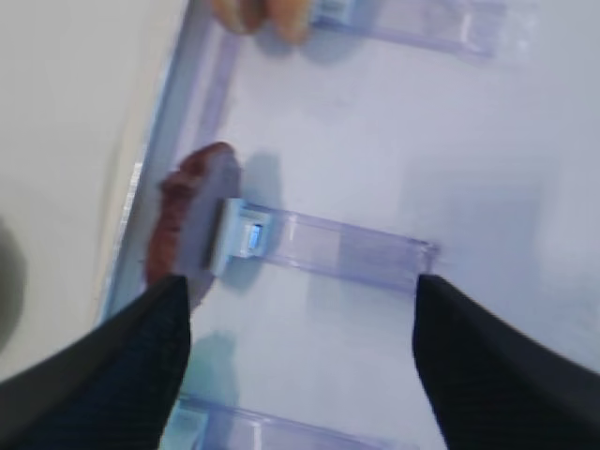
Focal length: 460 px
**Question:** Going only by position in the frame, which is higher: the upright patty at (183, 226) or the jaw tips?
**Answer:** In the frame, the upright patty at (183, 226) appears higher than the jaw tips.

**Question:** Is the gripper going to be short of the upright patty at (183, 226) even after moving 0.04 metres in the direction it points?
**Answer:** Yes.

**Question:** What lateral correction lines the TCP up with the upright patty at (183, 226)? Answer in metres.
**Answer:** Best guess: 0.049 metres to the left.

